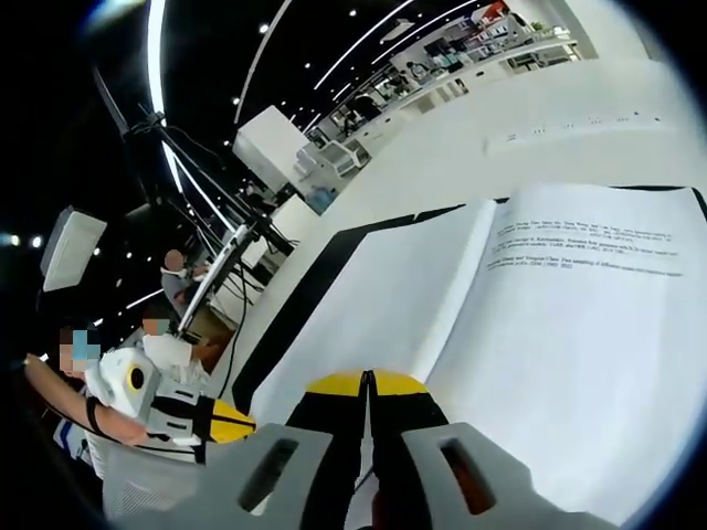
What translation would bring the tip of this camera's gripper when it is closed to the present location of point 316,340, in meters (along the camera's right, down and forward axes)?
(-0.050, 0.008, 0.093)

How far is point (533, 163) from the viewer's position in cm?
16.7

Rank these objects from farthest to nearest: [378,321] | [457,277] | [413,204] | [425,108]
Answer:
[425,108]
[413,204]
[378,321]
[457,277]

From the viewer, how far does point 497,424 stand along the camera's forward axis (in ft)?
0.223

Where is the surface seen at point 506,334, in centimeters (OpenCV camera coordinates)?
(6.8, 3.1, 9.3)

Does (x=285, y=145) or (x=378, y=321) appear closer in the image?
(x=378, y=321)

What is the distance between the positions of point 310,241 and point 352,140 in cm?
286.6

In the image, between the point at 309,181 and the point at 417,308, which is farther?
the point at 309,181

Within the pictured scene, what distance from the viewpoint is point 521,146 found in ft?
0.643

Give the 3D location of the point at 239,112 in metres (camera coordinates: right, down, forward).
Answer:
(-2.270, -2.895, 3.097)

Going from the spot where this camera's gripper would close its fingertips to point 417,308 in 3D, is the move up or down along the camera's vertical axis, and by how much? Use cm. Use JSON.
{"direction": "up", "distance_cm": 3.6}

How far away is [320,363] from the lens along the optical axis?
0.187 meters

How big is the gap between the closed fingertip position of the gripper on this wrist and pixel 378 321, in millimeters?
54

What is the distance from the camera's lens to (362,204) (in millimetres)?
420

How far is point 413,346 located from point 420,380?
24 mm

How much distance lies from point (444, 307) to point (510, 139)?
253mm

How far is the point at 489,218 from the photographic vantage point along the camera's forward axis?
5.97 inches

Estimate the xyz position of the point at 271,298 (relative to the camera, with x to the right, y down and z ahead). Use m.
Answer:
(-0.178, 0.056, 0.425)

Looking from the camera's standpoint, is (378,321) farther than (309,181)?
No

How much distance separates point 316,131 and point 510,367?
554.9cm

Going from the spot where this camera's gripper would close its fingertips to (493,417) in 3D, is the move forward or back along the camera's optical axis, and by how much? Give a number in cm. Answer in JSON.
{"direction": "back", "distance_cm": 5.4}

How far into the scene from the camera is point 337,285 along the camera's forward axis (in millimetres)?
268

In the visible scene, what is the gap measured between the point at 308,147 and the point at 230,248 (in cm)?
355.4

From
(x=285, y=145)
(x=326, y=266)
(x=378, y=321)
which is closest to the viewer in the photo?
(x=378, y=321)

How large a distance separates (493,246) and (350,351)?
5.03 inches

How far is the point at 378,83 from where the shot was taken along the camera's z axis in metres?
4.029

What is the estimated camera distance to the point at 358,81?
4.176 m
